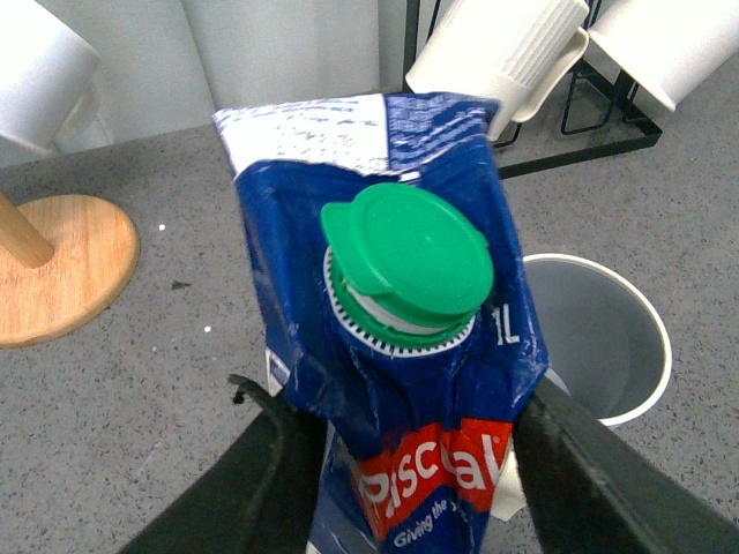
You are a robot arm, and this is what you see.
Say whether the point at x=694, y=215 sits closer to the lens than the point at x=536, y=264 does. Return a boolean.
false
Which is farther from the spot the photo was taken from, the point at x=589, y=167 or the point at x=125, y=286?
the point at x=589, y=167
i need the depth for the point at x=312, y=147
0.082 m
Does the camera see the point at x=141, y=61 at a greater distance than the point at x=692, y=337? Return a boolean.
true
